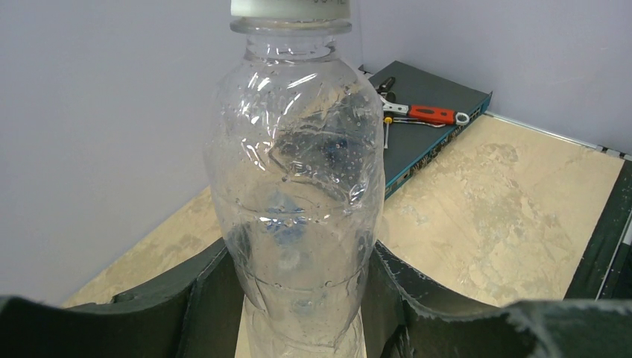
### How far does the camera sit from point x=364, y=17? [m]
roughly 0.921 meters

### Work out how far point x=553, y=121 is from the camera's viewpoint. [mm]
roughly 737 millimeters

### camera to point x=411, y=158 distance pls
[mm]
roughly 673 millimeters

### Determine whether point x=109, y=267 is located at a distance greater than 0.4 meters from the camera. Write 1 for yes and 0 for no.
1

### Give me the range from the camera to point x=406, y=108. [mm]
roughly 739 millimeters

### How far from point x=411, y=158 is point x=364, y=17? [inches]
roughly 19.5 inches

